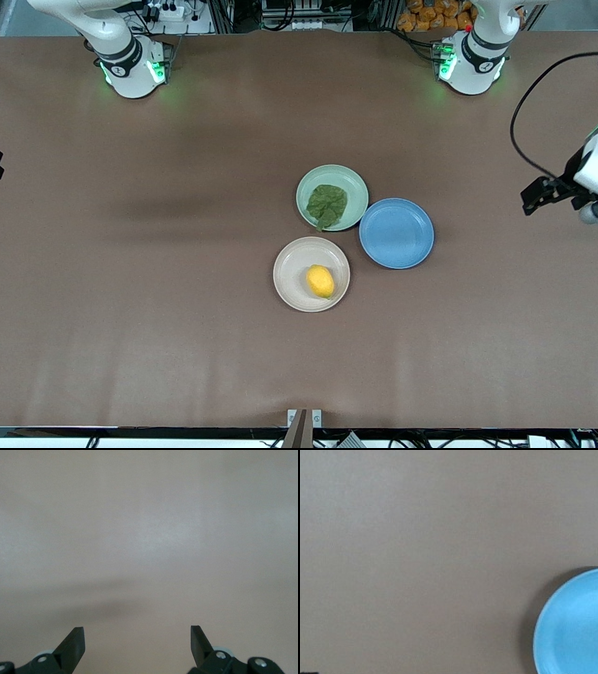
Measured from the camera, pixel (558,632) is 516 mm away.
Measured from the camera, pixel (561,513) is 509 mm away.
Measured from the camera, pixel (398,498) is 513 mm away.
